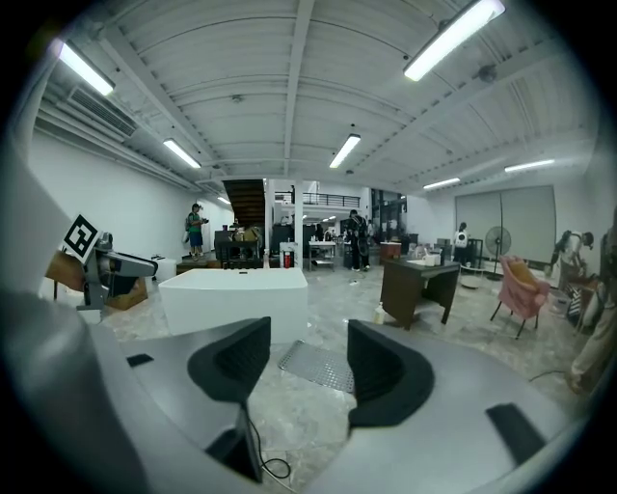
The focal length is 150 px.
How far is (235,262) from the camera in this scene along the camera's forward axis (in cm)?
349.4

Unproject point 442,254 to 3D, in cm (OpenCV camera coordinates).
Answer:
(123.0, 6.2, 106.7)

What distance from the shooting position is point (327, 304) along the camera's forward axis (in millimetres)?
2053

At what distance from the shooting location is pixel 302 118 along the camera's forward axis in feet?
6.177

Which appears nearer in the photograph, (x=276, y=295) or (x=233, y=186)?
(x=276, y=295)

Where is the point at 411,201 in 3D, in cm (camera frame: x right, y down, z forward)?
(406.2, -187.5, 501.2)

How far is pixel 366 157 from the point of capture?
3.040 meters

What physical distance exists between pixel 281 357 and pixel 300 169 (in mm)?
4256

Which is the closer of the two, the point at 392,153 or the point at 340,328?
the point at 340,328

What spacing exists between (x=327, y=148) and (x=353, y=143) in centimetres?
89.7

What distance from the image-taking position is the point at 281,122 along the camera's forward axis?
196.3 centimetres

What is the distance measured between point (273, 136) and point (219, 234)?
288.9 centimetres

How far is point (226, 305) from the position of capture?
1.109m

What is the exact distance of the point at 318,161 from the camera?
10.983ft

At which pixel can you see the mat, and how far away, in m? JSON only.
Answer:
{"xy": [318, 364], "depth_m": 0.978}

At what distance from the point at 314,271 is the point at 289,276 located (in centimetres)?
246.3

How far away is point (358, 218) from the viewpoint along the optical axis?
384.2 centimetres

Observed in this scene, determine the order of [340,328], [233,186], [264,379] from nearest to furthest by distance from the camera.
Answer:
[264,379] < [340,328] < [233,186]
